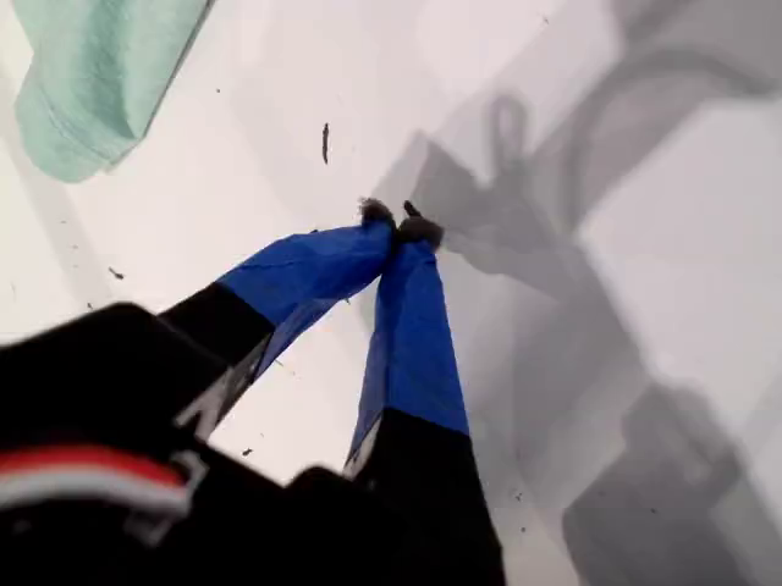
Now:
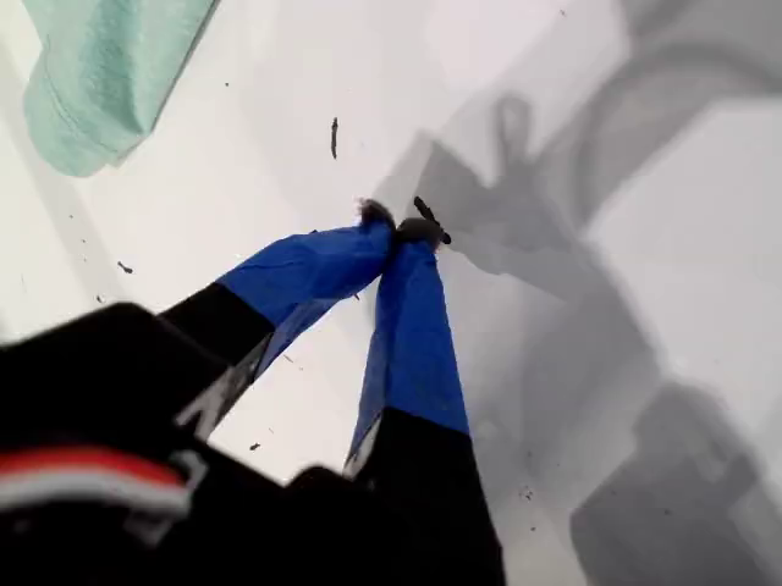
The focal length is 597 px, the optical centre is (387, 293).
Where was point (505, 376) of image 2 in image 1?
[498, 377]
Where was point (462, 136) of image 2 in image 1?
[455, 138]
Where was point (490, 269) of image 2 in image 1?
[483, 270]
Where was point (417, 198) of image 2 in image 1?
[407, 202]
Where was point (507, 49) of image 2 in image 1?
[500, 53]
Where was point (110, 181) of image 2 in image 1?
[102, 186]
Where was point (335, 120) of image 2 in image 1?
[326, 125]
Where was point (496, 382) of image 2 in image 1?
[489, 383]
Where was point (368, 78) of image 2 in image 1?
[362, 82]
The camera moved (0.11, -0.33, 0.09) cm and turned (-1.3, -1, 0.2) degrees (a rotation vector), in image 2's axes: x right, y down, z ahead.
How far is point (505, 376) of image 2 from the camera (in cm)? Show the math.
Match in image 1: (498, 377)
Lens distortion: small
Corrected for the turn = (498, 377) rotated by (1.3, 1, -0.2) degrees = (509, 363)
Disparity in y = 363 - 376 = -13 px
Pixels from centre = 363 - 293 = 70 px
Depth = (focal length * move down - pixels from centre * move ahead) / disparity = (597 * (-0.33) - 70 * 0.09) / (-13) = (-197.01 - 6.3) / (-13) = -203.31 / (-13) = 15.6 cm
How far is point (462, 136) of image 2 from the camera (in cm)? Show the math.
Match in image 1: (455, 138)
Lens distortion: small
Corrected for the turn = (455, 138) rotated by (1.3, 1, -0.2) degrees = (465, 123)
Disparity in y = 123 - 136 = -13 px
Pixels from centre = 123 - 293 = -170 px
Depth = (focal length * move down - pixels from centre * move ahead) / disparity = (597 * (-0.33) - (-170) * 0.09) / (-13) = (-197.01 - (-15.3)) / (-13) = -181.71 / (-13) = 14.0 cm
